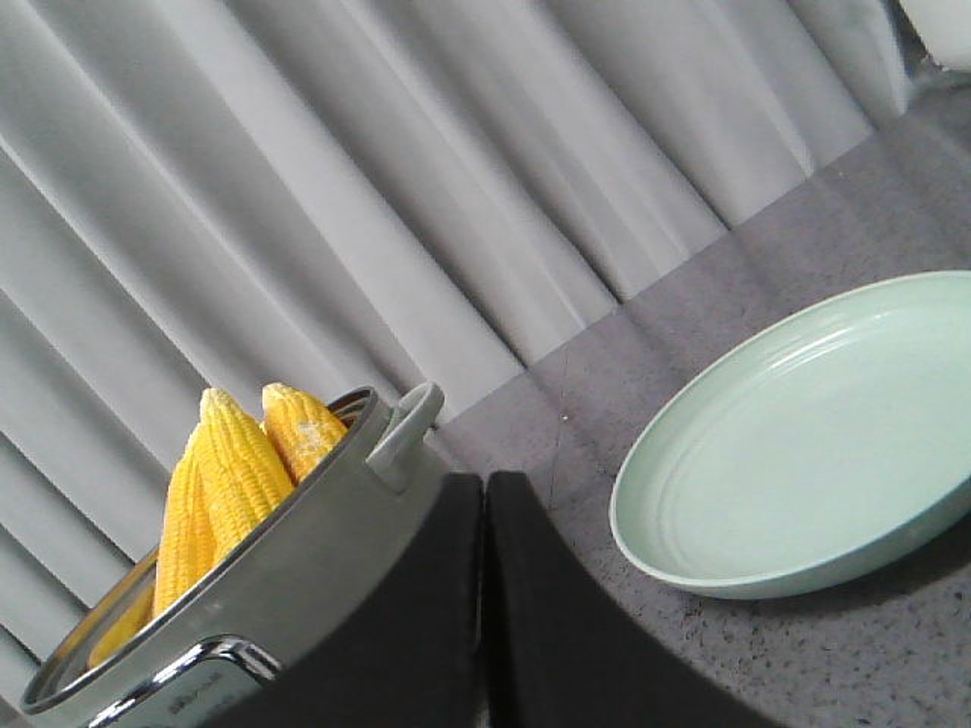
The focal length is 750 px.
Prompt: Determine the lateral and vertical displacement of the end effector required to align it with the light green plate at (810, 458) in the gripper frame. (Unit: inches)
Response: Right: 5.8 inches / down: 3.9 inches.

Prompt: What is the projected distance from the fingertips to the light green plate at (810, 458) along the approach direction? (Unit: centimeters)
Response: Roughly 19.2 centimeters.

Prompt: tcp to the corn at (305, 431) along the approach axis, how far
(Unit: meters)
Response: Roughly 0.313 meters.

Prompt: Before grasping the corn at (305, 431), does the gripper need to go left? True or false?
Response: True.

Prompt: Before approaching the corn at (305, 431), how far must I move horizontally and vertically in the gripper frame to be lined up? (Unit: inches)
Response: Left: 4.2 inches / down: 5.8 inches.

